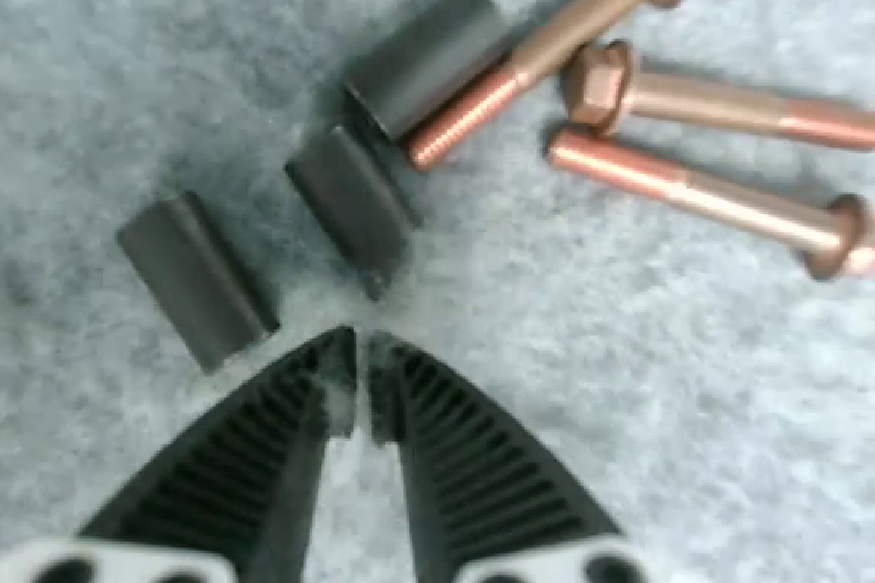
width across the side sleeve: 1.9cm
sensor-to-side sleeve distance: 13.5cm
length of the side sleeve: 3.4cm
